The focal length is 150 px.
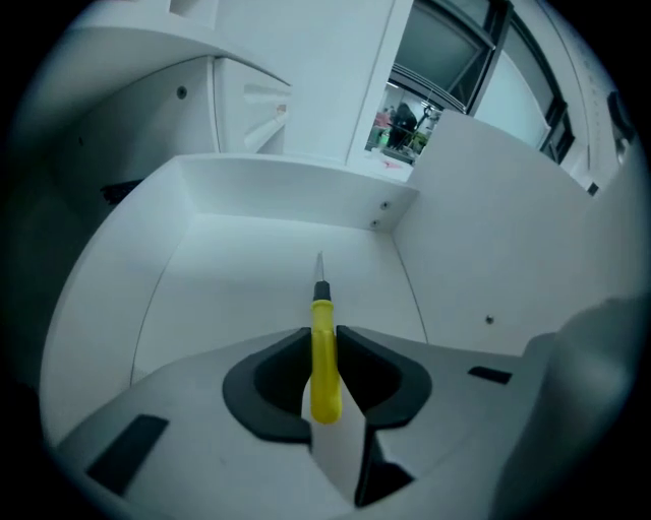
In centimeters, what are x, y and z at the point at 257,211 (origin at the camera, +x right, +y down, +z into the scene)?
(-8.0, -5.4, 17.5)

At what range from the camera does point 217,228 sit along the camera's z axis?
162 mm

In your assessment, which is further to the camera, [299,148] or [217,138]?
[299,148]

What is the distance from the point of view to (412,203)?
0.18 metres

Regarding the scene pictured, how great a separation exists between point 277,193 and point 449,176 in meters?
0.19

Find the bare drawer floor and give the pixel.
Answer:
[235,296]

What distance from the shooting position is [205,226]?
15.9 cm

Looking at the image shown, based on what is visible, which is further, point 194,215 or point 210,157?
point 194,215

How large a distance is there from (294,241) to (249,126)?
206mm

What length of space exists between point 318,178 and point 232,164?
0.09m

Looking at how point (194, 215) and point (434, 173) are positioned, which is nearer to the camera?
point (434, 173)

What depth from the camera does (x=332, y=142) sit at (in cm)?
83.8

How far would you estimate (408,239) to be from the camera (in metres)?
0.18

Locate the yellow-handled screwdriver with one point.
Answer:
(323, 355)

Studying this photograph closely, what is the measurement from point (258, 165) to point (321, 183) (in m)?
0.07

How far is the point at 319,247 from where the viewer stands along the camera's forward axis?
0.586 feet

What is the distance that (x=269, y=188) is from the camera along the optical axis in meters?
0.15

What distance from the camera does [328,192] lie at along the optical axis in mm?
163

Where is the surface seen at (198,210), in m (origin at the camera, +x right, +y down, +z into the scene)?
(-0.161, -0.058, 0.162)
